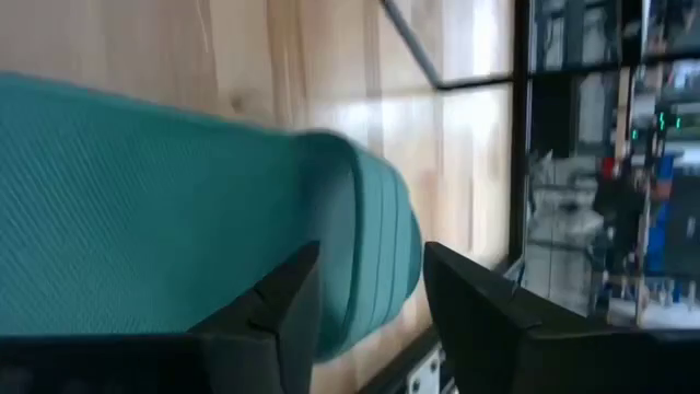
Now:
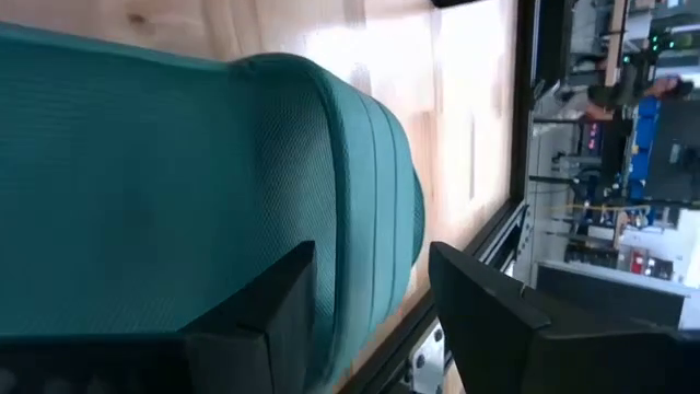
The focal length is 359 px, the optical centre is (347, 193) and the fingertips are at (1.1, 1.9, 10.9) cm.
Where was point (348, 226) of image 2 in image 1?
[360, 252]
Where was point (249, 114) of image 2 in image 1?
[298, 166]
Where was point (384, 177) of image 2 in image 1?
[387, 216]
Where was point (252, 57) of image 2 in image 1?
[304, 134]
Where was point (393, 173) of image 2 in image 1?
[394, 213]
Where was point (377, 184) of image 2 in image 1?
[384, 217]
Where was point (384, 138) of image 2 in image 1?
[390, 186]
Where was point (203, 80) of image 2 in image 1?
[271, 145]
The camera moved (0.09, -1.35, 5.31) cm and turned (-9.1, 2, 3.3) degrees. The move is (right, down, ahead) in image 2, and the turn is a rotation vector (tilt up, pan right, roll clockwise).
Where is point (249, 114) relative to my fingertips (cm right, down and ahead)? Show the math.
Match in image 1: (298, 166)
Lens distortion: small
Without the rotation = (298, 166) rotated by (9.1, -2, -3.3) degrees = (281, 111)
Disparity in x = 281 - 249 = 32 px
Pixels from centre = 281 - 347 = -66 px
Depth = (focal length · move right - pixels from centre · move ahead) / disparity = (359 · 0.09 - (-66) · 5.31) / 32 = (32.31 - (-350.46)) / 32 = 382.77 / 32 = 12.0 cm
Right of the camera = (x - centre x) · depth / focal length = (249 - 347) · 12.0 / 359 = -3.3 cm
Down from the camera = (y - centre y) · depth / focal length = (114 - 193) · 12.0 / 359 = -2.6 cm
From the fingertips = (right, down, depth) - fingertips = (-3.3, -2.6, 12.0) - (1.1, 1.9, 10.9) = (-4.4, -4.5, 1.1) cm
Between the fingers? no
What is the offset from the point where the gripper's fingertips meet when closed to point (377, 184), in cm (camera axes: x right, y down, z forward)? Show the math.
Match in image 1: (384, 217)
Lens distortion: small
Without the rotation = (384, 217) rotated by (9.1, -2, -3.3) degrees = (371, 158)
Disparity in y = 158 - 184 = -26 px
Pixels from centre = 158 - 193 = -35 px
Depth = (focal length · move down - pixels from centre · move ahead) / disparity = (359 · (-1.35) - (-35) · 5.31) / (-26) = (-484.65 - (-185.85)) / (-26) = -298.8 / (-26) = 11.5 cm
Right of the camera = (x - centre x) · depth / focal length = (377 - 347) · 11.5 / 359 = 1.0 cm
Down from the camera = (y - centre y) · depth / focal length = (184 - 193) · 11.5 / 359 = -0.3 cm
From the fingertips = (right, down, depth) - fingertips = (1.0, -0.3, 11.5) - (1.1, 1.9, 10.9) = (-0.1, -2.2, 0.6) cm
Between the fingers? no
